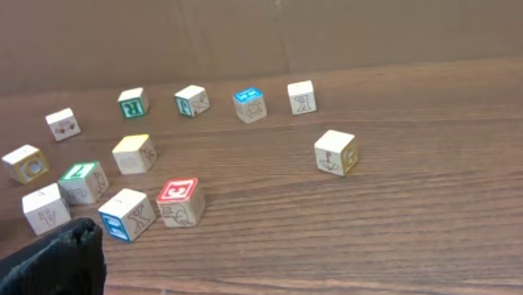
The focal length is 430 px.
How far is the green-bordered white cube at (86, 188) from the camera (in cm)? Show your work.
Real size ≈ 4.3 cm
Edge pixels: (74, 164), (93, 202)
Size in pixels = √((93 - 74)² + (202 - 164)²) = 42 px
Distance = focal length · real size / size in pixels = 430 · 4.3 / 42 = 44.0 cm
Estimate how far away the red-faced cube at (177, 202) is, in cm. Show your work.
Real size ≈ 3.9 cm
Edge pixels: (158, 204), (204, 201)
Size in pixels = √((204 - 158)² + (204 - 201)²) = 46 px
Distance = focal length · real size / size in pixels = 430 · 3.9 / 46 = 36.5 cm
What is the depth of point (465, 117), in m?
0.470
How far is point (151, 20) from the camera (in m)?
0.659
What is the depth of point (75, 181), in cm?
41.7
